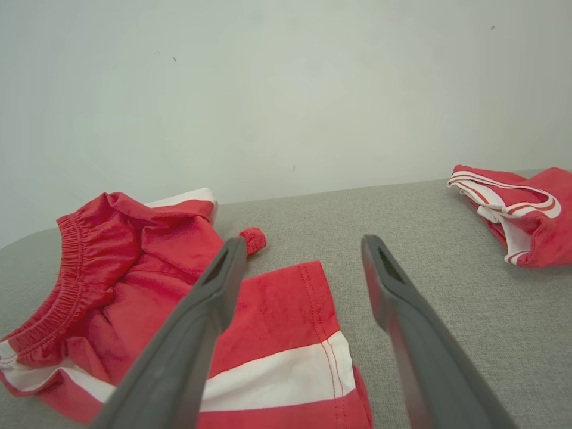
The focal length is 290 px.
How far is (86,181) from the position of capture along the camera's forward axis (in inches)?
29.51

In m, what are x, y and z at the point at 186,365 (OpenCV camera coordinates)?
(-0.022, 0.034, 0.064)

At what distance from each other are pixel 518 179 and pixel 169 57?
0.627 meters

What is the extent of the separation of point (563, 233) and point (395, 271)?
22.5cm

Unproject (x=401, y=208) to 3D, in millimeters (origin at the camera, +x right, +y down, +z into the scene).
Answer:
(145, -8, 360)

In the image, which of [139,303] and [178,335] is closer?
[178,335]

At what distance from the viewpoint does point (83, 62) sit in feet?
2.081

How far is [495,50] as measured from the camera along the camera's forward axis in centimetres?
48.4

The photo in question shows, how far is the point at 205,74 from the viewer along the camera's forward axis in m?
0.600

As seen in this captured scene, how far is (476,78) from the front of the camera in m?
0.508

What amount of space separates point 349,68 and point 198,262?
45.6 cm

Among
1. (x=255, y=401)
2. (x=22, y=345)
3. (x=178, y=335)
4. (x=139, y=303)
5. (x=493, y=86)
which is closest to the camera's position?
(x=178, y=335)

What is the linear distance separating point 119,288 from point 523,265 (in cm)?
35.9

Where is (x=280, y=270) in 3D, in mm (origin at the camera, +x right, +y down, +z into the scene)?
(-4, 45, 232)

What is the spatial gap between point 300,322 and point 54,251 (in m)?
0.432

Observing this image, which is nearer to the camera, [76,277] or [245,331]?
[245,331]

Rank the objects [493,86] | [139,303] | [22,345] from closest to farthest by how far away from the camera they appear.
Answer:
1. [22,345]
2. [139,303]
3. [493,86]

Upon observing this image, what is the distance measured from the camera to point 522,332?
17.9 centimetres

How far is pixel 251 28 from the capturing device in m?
0.553

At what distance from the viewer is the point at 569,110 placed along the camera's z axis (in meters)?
0.492

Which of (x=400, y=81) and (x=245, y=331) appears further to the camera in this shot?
(x=400, y=81)

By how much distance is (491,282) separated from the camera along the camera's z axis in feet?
0.725

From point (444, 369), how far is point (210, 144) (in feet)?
2.153
